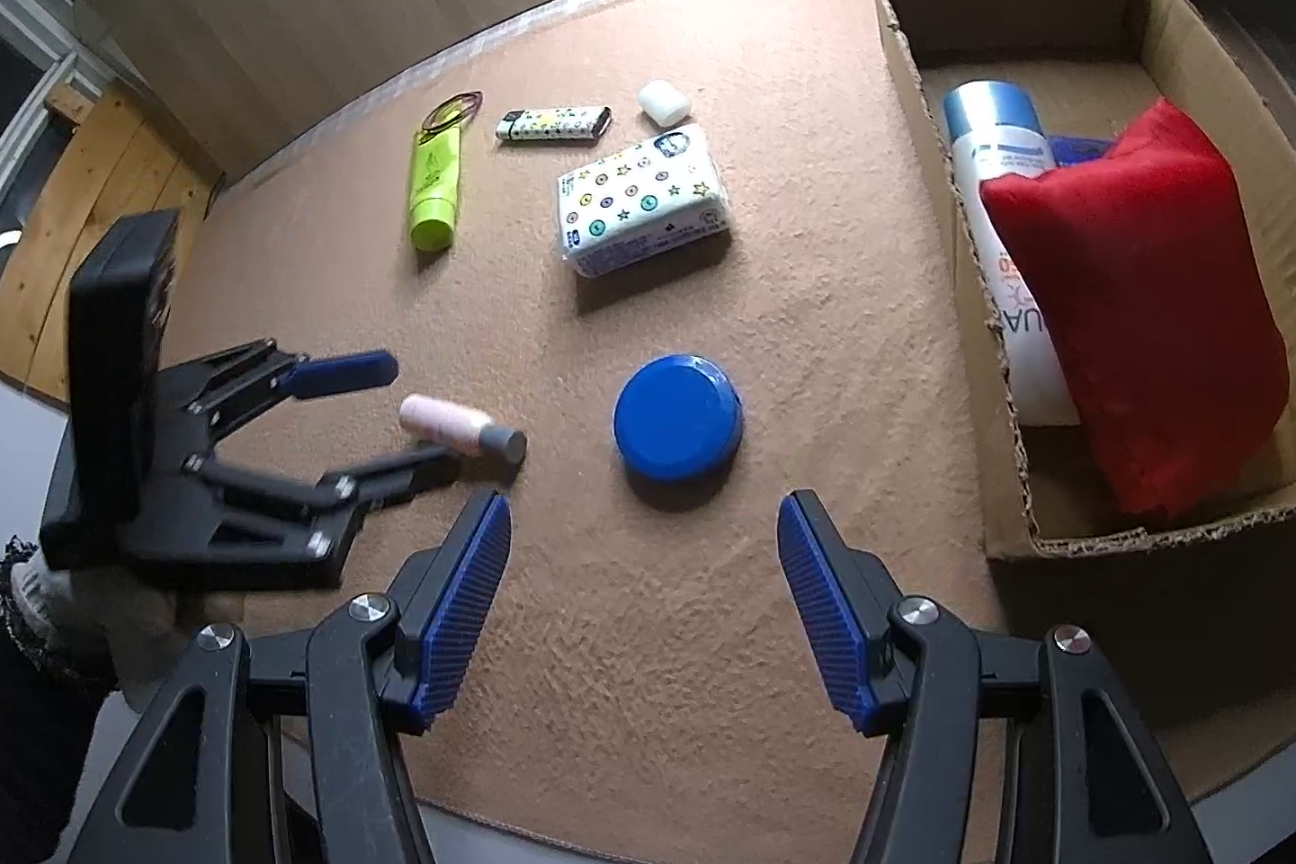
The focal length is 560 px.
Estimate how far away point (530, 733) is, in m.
0.190
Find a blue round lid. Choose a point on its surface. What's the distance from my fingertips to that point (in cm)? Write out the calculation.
Where the fingertips would meet: at (646, 511), depth ≈ 12.9 cm
Blue round lid: at (681, 413), depth ≈ 20.7 cm
Forward = object depth − fingertip depth = 20.7 − 12.9 = 7.8 cm
Right of the fingertips ≈ 1.3 cm
Down from the fingertips ≈ -1.6 cm
Straight-line distance = √(forward² + right² + down²) = √(7.8² + 1.3² + (-1.6)²) = 8.1 cm
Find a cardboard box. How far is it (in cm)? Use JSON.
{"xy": [1025, 31], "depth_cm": 20.2}
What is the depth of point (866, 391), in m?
0.195
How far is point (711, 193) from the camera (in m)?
0.223
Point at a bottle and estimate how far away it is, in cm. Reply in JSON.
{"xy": [996, 132], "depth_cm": 17.2}
